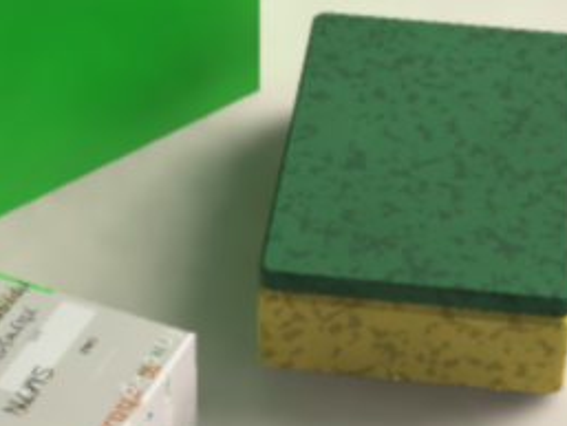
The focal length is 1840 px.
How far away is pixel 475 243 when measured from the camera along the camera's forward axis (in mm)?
421

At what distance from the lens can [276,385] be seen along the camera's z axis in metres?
0.428

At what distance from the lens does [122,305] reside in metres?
0.449

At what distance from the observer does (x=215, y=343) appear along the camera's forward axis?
1.441ft

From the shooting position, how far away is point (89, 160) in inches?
19.21
